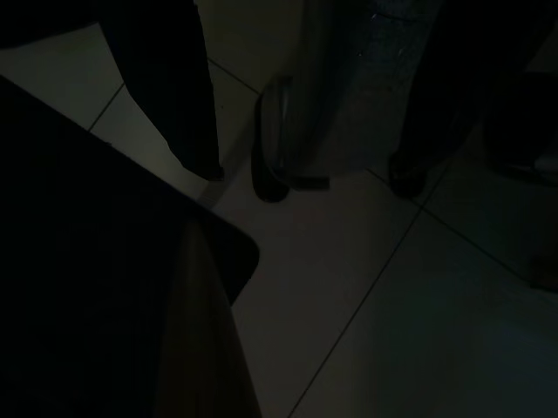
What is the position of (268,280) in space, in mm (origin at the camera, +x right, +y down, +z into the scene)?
(-19, 119, 630)

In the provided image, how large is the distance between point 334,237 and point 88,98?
50.6cm

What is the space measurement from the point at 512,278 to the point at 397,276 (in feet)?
0.762

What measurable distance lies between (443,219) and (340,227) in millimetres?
197

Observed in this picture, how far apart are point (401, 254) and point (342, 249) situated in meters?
0.113

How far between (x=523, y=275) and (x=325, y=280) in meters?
0.391

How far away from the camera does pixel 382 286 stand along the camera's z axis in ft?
2.119

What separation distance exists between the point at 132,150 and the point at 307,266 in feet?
1.232

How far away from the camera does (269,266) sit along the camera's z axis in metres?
0.628

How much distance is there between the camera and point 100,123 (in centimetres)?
61.0

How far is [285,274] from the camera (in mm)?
631

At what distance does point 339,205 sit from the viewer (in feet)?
2.075

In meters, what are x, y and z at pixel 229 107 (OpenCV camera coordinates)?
(-0.089, -0.192, 0.614)

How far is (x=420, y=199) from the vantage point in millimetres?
644

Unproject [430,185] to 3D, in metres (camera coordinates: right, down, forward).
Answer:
(0.281, -0.055, 0.644)

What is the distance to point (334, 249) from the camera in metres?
0.636

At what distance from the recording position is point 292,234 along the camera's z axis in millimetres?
629

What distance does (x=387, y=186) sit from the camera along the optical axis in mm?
637
